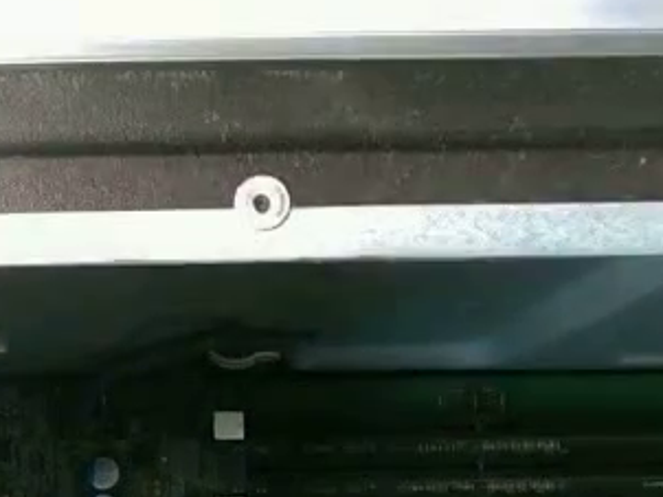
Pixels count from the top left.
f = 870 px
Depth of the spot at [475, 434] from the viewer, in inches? 8.8in
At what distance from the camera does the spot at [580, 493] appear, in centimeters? 22.3cm
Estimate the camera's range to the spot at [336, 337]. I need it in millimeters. 197mm
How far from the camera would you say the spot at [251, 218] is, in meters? 0.079m
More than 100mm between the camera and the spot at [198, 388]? Yes
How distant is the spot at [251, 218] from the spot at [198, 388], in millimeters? 149mm
